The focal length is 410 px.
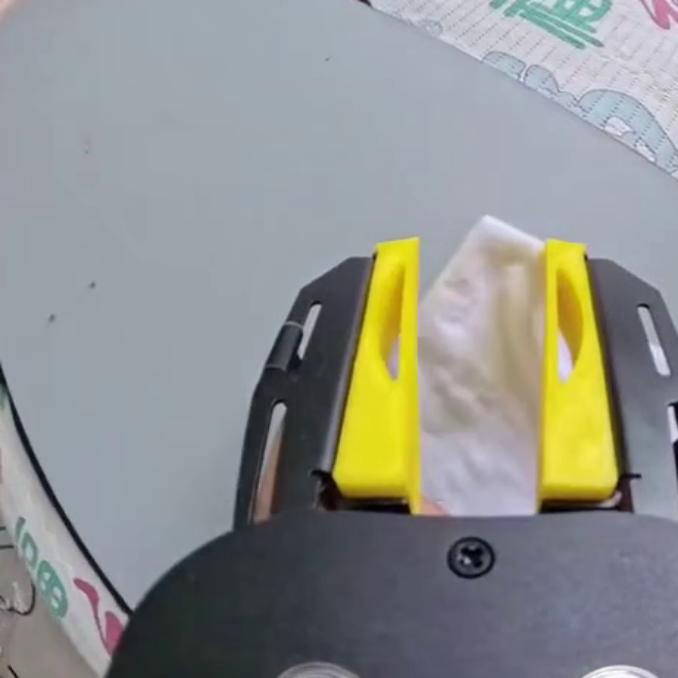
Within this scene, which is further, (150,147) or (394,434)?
(150,147)

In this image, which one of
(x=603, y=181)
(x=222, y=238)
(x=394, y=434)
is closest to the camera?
(x=394, y=434)

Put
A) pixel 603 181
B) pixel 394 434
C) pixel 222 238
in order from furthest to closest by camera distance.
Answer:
pixel 222 238 > pixel 603 181 > pixel 394 434

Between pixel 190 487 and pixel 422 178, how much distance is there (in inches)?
8.26

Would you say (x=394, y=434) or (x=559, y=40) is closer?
(x=394, y=434)

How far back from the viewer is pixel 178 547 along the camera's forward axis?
8.60 inches

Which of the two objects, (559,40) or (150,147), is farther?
(150,147)

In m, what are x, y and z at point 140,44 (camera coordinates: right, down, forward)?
(-0.220, -0.259, 0.328)

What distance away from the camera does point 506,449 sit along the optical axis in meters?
0.172

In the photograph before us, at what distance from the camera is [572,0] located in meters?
0.210

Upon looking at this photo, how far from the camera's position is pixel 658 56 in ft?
0.599

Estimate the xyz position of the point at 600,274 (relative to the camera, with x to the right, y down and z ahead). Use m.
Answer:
(0.064, -0.014, 0.087)

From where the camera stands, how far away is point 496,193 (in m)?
0.197

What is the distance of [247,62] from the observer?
27.2cm

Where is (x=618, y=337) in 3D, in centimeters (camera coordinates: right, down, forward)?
(5.8, 0.2, 7.4)

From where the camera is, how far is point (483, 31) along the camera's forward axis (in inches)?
8.93

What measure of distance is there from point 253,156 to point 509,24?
0.209m

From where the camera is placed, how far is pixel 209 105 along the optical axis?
272 mm

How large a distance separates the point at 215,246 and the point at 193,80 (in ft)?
0.515

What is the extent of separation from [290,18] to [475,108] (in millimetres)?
184

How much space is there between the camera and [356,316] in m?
0.097

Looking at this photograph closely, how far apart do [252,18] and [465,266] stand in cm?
28.7

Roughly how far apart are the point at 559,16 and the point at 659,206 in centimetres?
17.9
